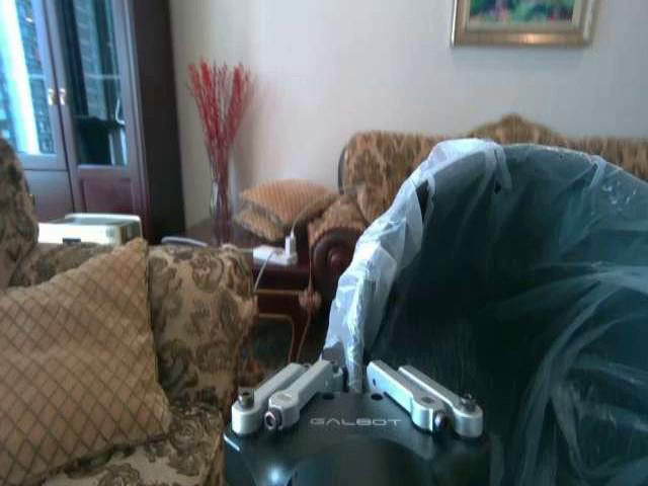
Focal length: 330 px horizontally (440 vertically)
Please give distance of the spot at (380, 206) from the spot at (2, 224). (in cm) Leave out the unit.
124.2

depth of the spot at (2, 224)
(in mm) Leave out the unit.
887

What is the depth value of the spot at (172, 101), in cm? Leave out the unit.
216.4

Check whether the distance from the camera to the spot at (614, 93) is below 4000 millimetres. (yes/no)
yes

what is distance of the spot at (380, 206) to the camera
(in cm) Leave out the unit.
144.0

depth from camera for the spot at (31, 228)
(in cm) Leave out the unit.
96.3

